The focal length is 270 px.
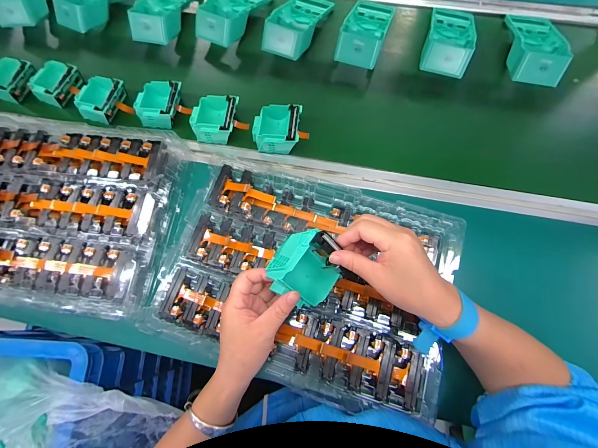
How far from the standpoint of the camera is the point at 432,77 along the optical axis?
526mm

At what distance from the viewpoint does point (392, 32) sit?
0.565 metres

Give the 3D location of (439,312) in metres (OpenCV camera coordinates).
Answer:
(0.134, 0.084, 0.261)

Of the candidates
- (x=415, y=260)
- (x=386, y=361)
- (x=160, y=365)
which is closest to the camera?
(x=415, y=260)

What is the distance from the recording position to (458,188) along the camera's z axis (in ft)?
1.468

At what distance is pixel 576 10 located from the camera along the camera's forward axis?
22.46 inches

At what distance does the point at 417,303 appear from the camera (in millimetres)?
263

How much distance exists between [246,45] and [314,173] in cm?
33.6

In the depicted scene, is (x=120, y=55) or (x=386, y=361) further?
(x=120, y=55)

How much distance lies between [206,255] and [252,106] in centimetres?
32.3

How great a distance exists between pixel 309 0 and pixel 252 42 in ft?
0.519

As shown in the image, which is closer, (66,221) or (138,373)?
(66,221)

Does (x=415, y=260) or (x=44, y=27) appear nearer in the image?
(x=415, y=260)

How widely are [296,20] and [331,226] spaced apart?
17.64 inches

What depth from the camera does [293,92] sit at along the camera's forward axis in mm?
559

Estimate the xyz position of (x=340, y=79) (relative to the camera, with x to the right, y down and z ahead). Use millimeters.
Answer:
(83, -291, 551)

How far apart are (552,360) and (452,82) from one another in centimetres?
47.8

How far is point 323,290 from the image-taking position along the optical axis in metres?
0.327

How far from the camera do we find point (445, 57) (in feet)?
1.602

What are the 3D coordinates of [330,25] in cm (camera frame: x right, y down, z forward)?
(6.6, -41.9, 57.9)

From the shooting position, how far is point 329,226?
411 millimetres

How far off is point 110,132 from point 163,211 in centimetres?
15.0

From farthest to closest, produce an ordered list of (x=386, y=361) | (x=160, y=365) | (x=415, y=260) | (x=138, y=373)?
(x=160, y=365), (x=138, y=373), (x=386, y=361), (x=415, y=260)
